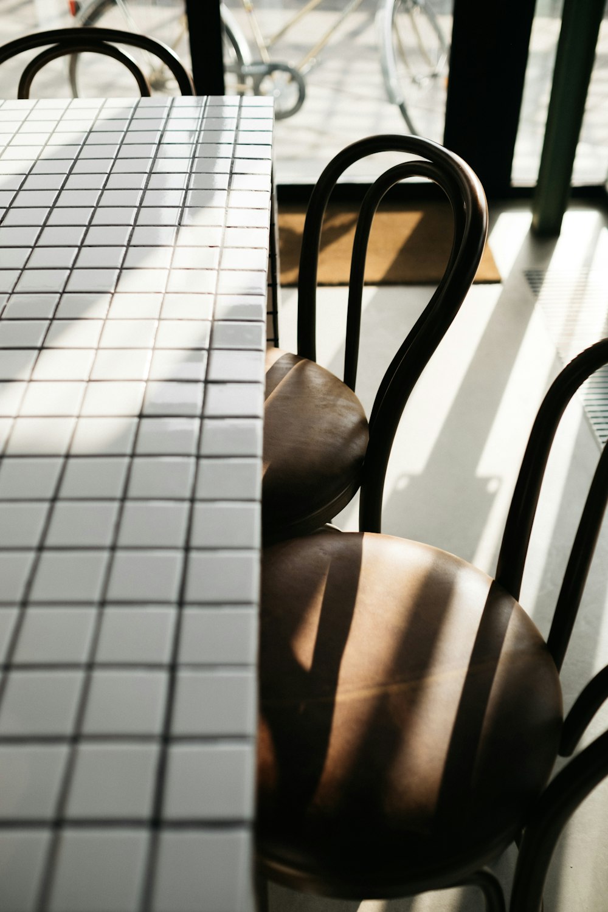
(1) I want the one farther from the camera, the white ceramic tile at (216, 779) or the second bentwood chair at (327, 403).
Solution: the second bentwood chair
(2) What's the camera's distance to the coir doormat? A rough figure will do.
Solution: 3.2 m
